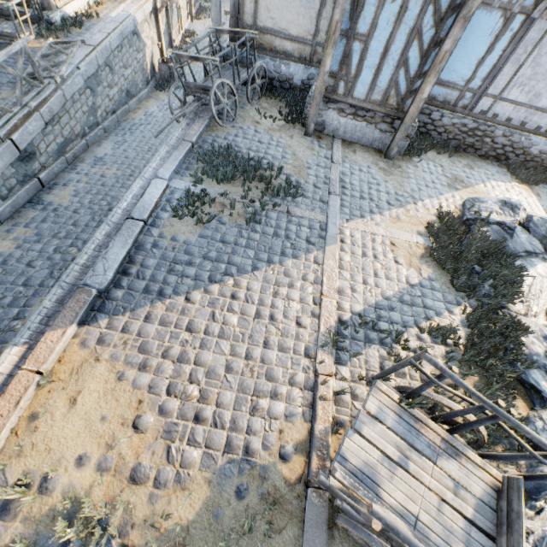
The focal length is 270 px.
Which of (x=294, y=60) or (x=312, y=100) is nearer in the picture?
(x=312, y=100)

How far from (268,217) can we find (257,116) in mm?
4598

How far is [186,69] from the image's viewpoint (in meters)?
17.6

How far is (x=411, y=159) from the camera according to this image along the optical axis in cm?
874

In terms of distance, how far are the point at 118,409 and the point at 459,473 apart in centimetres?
434

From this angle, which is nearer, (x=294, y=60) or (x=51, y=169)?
(x=51, y=169)

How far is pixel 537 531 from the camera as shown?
3.20 meters

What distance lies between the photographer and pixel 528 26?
23.1 feet

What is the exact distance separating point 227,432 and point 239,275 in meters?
2.60

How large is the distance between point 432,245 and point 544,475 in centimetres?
445

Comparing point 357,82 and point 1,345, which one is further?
point 357,82

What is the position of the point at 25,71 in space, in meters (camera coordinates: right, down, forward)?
(-7.55, -6.15, 8.32)

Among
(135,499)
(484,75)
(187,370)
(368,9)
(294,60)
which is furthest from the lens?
(294,60)

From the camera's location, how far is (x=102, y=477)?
3.23m

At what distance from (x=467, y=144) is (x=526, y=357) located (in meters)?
7.60

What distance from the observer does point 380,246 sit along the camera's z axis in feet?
20.6

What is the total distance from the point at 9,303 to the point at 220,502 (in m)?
5.04

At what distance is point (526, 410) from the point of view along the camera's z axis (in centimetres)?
456

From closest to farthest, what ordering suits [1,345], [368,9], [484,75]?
1. [1,345]
2. [368,9]
3. [484,75]

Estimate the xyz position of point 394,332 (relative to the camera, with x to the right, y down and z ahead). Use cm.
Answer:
(223, 108, 504)

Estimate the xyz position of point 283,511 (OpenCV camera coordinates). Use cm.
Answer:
(12, 293, 337)

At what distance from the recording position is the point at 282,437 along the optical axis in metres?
3.82

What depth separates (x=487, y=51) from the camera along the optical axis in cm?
759
